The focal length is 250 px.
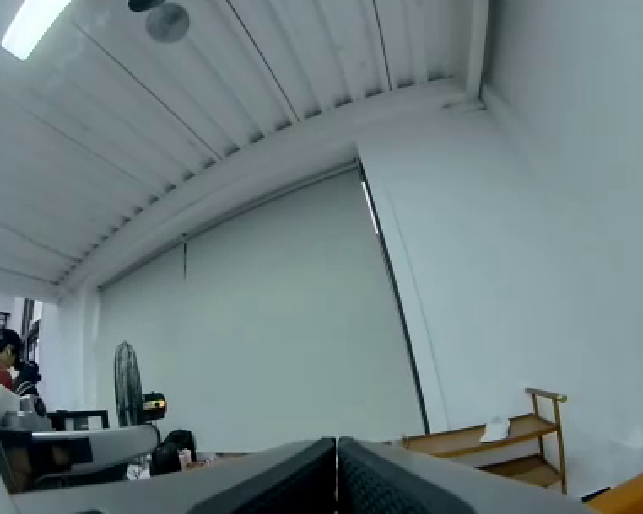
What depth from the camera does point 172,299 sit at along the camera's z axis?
7.199 feet

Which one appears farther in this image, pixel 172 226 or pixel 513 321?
pixel 172 226

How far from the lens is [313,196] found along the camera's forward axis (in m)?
1.989

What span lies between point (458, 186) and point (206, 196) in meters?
1.856

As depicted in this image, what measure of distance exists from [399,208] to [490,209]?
0.529 meters

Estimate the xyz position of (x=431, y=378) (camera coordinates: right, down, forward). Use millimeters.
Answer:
(549, 587, 1094)

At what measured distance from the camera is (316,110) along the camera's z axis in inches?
75.03

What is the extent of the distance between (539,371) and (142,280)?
3.414 m

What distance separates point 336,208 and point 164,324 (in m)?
1.855

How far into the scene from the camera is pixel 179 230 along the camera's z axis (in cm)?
233.0

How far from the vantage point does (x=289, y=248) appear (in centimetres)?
188.7

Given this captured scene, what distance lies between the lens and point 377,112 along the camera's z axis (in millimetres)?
1762

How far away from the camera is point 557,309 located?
97.8cm

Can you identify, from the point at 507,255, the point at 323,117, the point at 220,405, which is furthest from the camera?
the point at 323,117

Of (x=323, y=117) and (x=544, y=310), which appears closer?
(x=544, y=310)

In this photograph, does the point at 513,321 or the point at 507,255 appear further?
the point at 507,255

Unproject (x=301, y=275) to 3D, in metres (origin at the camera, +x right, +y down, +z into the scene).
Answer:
(-0.140, 0.125, 1.768)

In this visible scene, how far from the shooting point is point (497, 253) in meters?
1.208

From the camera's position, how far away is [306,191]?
2033 millimetres

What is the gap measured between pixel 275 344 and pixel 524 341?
1492 millimetres

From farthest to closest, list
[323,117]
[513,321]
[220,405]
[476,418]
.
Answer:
[323,117]
[220,405]
[513,321]
[476,418]

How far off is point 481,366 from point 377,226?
3.469ft

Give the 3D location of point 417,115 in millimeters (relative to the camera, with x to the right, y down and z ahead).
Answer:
(665, -1052, 1741)
